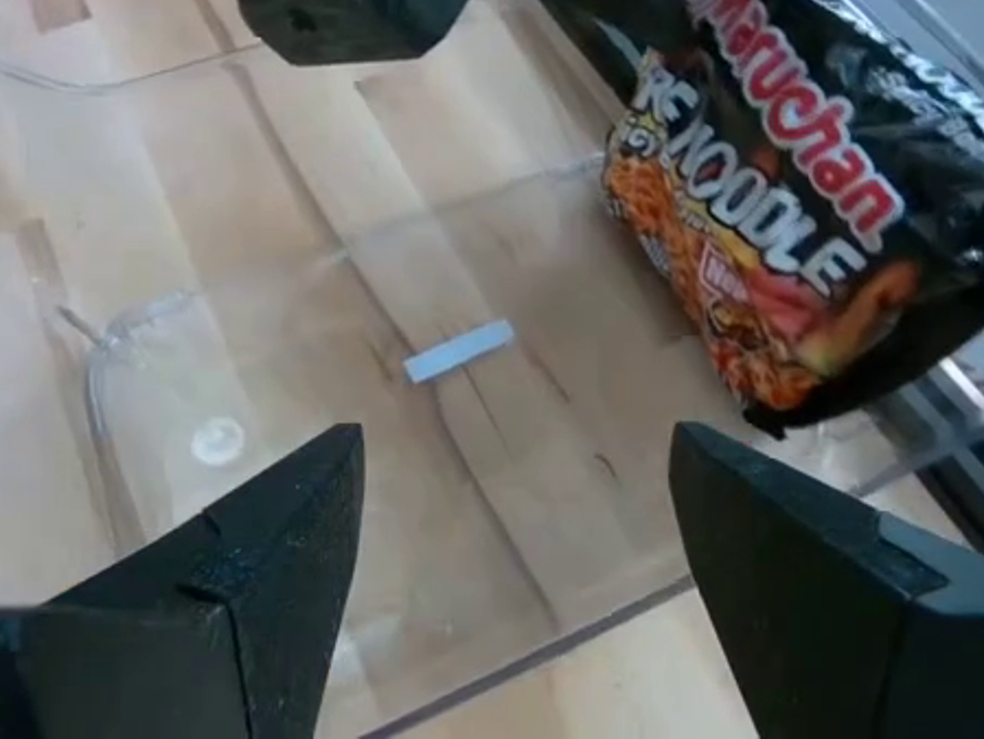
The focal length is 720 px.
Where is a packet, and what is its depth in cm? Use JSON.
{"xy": [818, 176], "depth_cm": 17.1}
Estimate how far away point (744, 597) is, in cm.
8.5
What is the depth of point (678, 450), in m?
0.104
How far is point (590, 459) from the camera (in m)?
0.235
